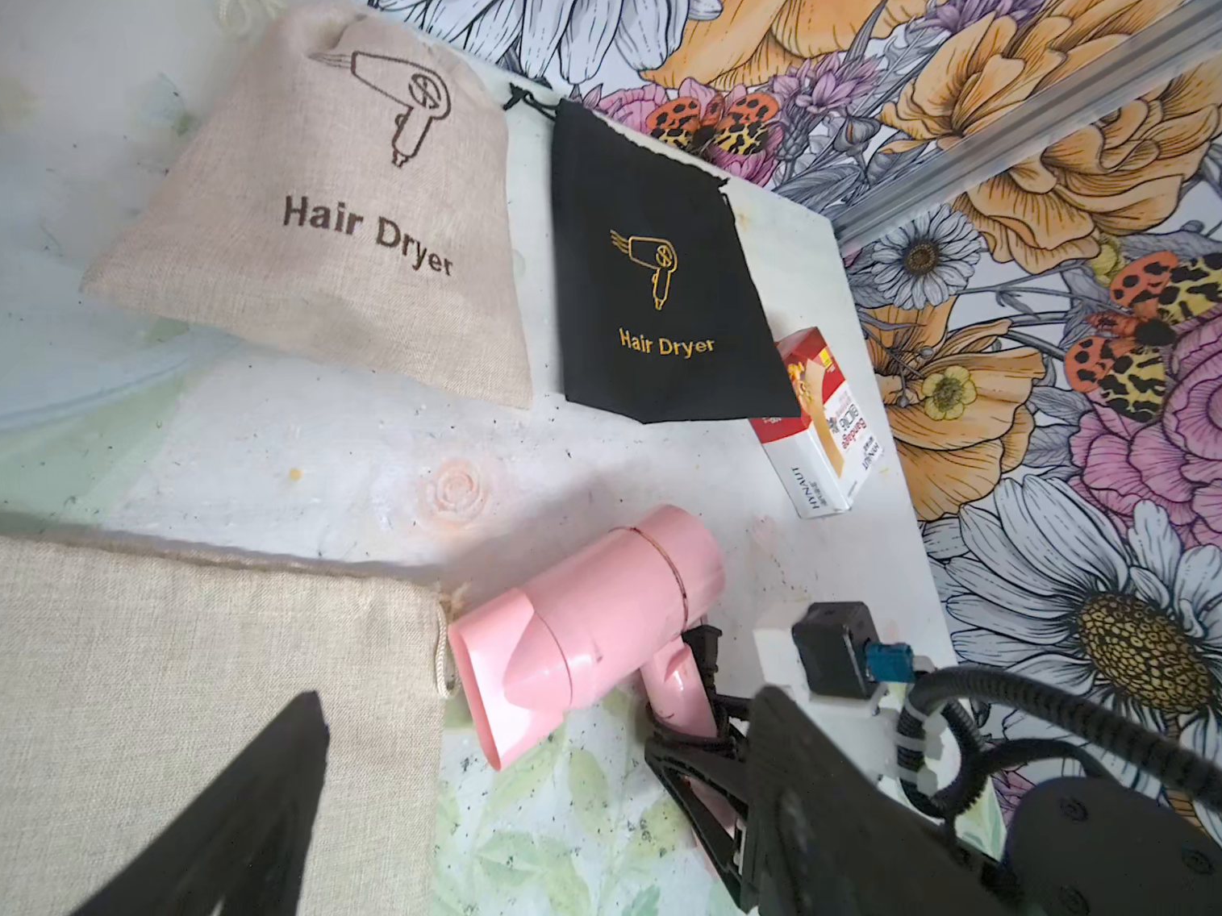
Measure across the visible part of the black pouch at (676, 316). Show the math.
Physical span ≈ 23.7 cm
Endpoints: (668, 158), (682, 419)
Apparent span = sqrt((682 - 668)^2 + (419 - 158)^2) = 261 px
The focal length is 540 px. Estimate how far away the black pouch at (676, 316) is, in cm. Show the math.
Depth = focal length * physical span / apparent span = 540 * 23.7 / 261 = 49.0 cm
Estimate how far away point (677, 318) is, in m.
0.461
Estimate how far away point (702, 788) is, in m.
0.305
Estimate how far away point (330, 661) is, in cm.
25.3
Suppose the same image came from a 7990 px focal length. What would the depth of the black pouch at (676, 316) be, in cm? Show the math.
Depth = focal length * physical span / apparent span = 7990 * 23.7 / 261 = 725.5 cm
